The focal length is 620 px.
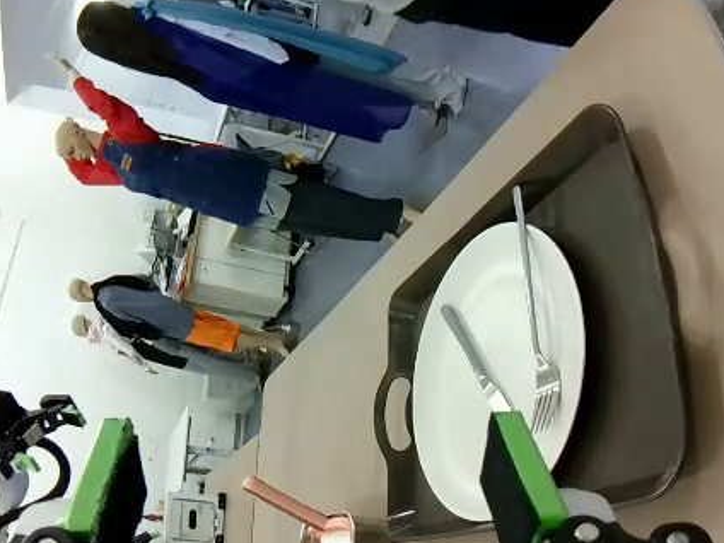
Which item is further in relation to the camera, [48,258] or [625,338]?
[48,258]

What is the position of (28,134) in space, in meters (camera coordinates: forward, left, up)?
(4.793, 2.910, 1.208)

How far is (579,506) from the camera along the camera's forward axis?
0.107 meters

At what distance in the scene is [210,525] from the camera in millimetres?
2436

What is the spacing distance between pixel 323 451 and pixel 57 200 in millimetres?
5405

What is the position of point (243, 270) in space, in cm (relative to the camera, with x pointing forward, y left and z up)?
(463.0, 89.5, 0.6)

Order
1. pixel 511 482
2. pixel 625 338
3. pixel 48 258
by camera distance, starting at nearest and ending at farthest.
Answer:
pixel 511 482, pixel 625 338, pixel 48 258

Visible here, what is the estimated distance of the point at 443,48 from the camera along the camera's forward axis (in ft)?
8.725

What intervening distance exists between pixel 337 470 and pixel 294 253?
401.5cm

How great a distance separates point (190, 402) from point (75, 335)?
121.6 centimetres

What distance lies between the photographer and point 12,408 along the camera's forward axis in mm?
734

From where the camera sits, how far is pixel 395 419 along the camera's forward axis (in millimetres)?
723

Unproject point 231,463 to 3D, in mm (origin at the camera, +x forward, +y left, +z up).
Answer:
(2490, 543, -812)

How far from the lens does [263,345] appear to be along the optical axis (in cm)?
463.1

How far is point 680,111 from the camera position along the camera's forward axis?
0.391 metres

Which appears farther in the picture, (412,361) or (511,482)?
(412,361)

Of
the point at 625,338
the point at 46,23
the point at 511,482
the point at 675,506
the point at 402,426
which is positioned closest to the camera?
the point at 511,482

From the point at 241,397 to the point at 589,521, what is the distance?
5662 mm

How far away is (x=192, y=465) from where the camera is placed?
13.364ft

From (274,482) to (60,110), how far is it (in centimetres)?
437.1

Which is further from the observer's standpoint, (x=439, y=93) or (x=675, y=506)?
(x=439, y=93)

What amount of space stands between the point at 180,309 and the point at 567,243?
13.614 feet

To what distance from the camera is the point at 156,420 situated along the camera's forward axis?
5.201 metres
